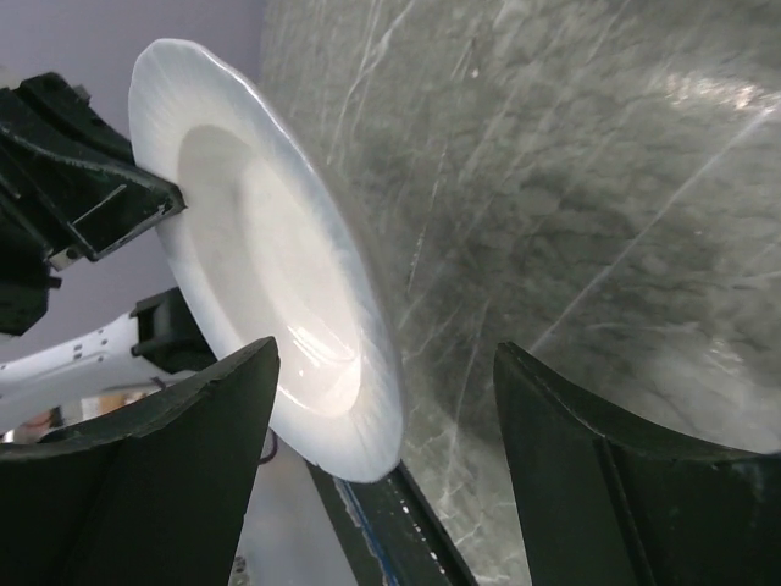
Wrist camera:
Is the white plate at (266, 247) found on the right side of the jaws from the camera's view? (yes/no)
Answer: No.
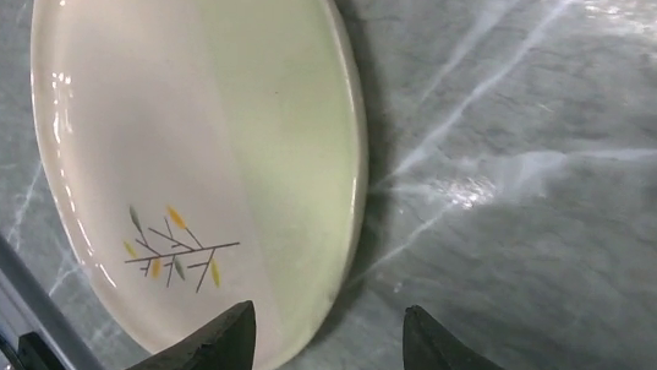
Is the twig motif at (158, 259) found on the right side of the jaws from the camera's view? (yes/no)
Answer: No.
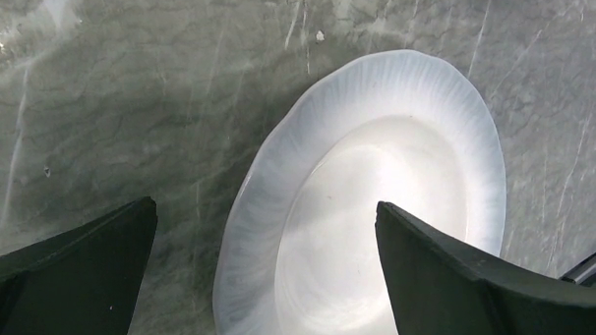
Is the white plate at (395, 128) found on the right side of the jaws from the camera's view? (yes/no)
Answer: Yes.
